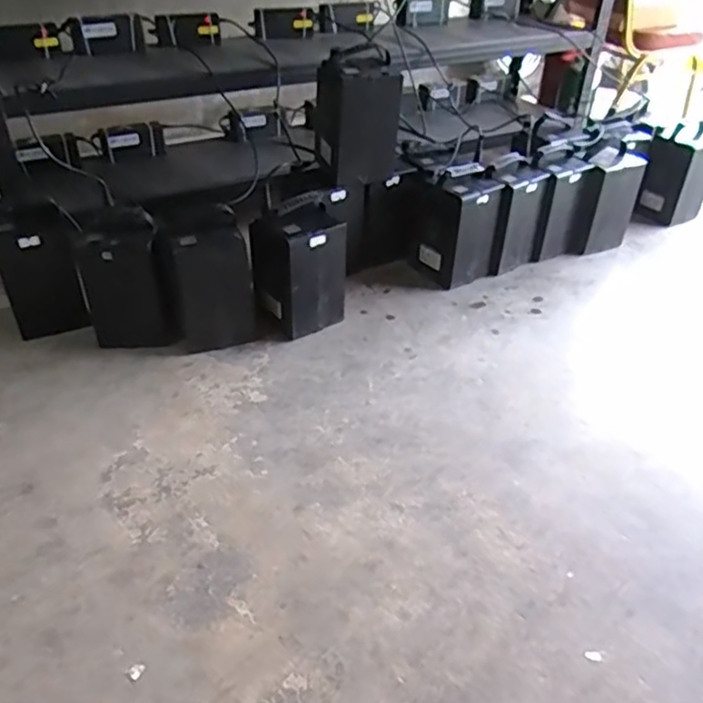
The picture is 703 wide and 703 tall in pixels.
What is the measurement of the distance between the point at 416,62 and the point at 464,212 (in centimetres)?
54.2

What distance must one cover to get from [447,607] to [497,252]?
99.4 centimetres

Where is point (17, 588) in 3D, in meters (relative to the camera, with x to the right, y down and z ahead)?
(-0.510, 0.361, 0.984)

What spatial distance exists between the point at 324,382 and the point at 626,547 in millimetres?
652

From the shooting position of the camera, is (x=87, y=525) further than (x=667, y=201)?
No

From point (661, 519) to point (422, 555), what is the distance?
16.81 inches

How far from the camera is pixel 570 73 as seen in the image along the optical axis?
7.272ft

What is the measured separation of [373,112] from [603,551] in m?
1.060

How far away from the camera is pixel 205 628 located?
0.943m

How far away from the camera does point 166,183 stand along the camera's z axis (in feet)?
6.466

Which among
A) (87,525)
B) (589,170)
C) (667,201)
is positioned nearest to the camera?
(87,525)

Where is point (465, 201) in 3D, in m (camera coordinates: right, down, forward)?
(0.278, -0.366, 1.570)

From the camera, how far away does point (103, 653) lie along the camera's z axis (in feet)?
2.987

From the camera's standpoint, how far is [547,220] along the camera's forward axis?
1.761 metres

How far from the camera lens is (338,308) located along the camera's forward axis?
1530 millimetres

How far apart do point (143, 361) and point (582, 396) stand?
0.958 metres

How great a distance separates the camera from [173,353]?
56.68 inches

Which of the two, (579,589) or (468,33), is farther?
(468,33)

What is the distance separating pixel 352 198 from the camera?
1.613 meters

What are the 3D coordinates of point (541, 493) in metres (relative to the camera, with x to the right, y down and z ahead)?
(0.341, 0.255, 1.155)

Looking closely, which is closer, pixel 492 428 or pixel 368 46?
pixel 492 428

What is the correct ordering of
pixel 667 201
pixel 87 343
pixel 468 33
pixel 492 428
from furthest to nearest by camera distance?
pixel 468 33 > pixel 667 201 > pixel 87 343 > pixel 492 428

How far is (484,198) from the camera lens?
159.1cm
